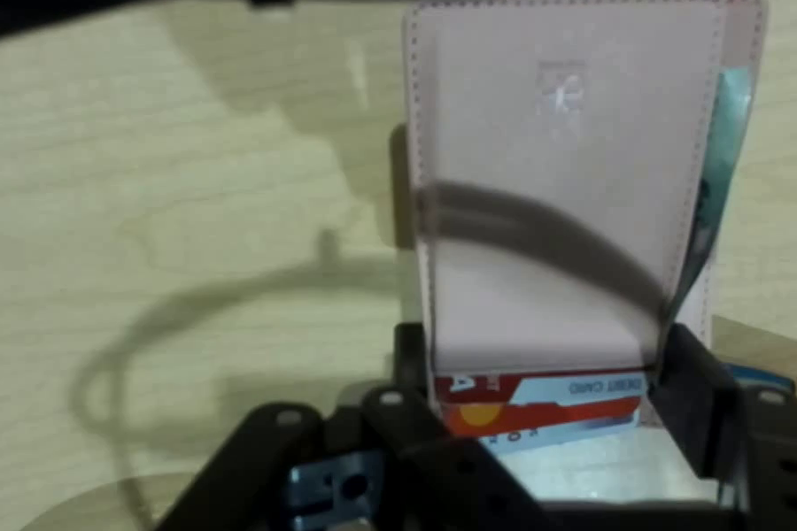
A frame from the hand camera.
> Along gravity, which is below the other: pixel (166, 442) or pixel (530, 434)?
pixel (166, 442)
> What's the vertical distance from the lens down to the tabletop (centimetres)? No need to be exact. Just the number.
21
